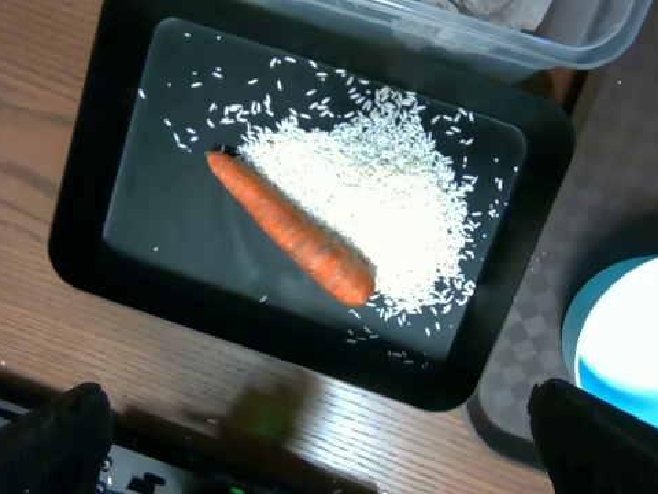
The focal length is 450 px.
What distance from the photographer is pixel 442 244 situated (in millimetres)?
285

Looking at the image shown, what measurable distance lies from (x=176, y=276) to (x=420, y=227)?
0.544ft

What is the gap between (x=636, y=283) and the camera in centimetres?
27.6

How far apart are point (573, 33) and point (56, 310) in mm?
356

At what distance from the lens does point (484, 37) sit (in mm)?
186

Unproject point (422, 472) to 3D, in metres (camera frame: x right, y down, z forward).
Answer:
(0.065, 0.157, 0.310)

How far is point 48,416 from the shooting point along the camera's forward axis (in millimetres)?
76

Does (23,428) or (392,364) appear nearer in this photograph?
(23,428)

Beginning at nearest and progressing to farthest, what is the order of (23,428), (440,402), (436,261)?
(23,428) → (440,402) → (436,261)

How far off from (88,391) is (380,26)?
0.20 meters

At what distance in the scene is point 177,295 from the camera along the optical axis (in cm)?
29.9

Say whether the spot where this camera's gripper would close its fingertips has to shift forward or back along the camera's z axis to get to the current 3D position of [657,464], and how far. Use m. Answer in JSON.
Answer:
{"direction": "back", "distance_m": 0.032}

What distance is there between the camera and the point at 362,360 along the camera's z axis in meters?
0.29

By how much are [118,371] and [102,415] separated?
0.815 feet

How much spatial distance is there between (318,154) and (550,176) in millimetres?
138

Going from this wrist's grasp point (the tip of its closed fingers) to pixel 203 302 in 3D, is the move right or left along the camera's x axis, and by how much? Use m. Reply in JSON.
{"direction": "left", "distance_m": 0.081}

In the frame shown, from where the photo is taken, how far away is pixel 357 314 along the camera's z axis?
29.5 centimetres

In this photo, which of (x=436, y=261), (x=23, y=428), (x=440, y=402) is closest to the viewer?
(x=23, y=428)

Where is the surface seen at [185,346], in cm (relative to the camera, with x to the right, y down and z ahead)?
(-10.0, 6.9, 30.8)

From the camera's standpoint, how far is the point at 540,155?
10.59 inches

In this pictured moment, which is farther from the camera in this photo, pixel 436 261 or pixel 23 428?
pixel 436 261

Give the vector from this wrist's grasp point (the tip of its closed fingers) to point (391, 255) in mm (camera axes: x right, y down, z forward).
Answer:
(43, -28, 192)

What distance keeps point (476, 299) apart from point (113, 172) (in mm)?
252

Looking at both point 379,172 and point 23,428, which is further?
point 379,172

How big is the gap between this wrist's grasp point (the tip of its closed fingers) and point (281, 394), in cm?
22.6

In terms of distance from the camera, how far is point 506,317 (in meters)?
0.26

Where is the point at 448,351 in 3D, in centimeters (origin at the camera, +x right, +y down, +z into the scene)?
(7.9, 6.9, 29.5)
